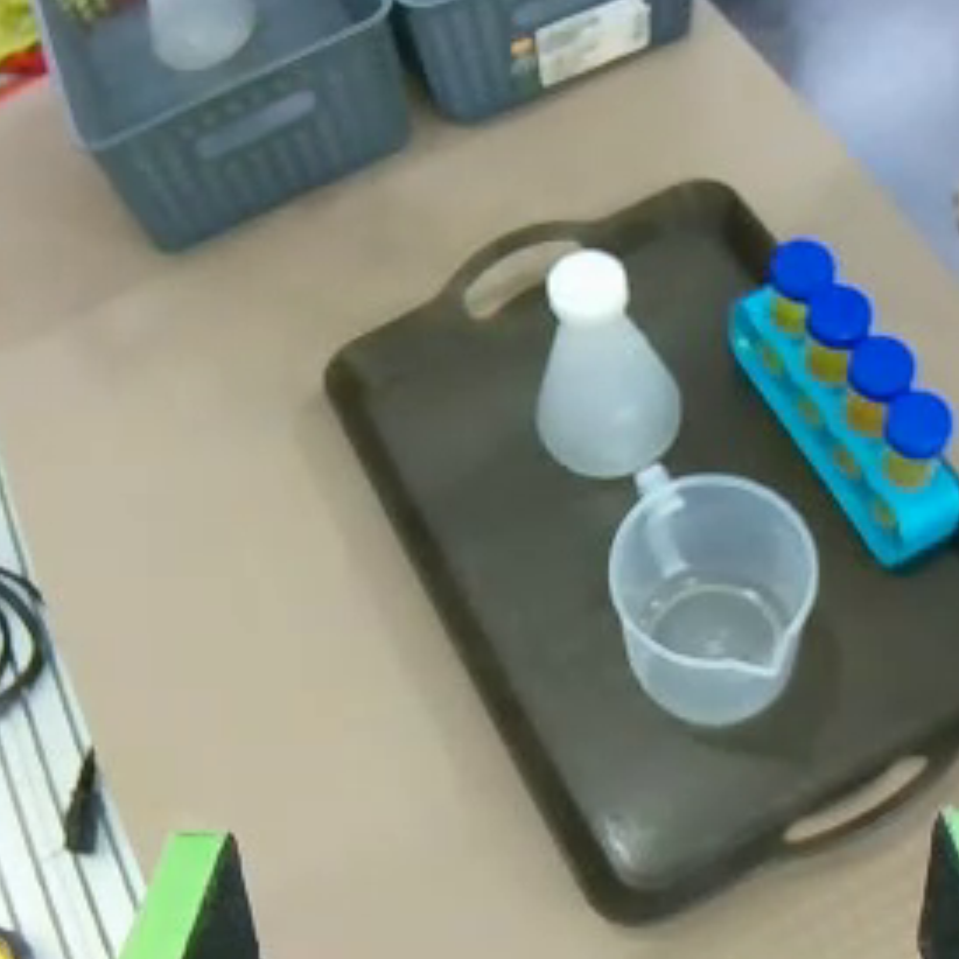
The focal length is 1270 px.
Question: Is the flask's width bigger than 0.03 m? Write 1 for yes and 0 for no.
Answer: 1

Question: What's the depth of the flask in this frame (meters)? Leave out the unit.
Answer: 0.660

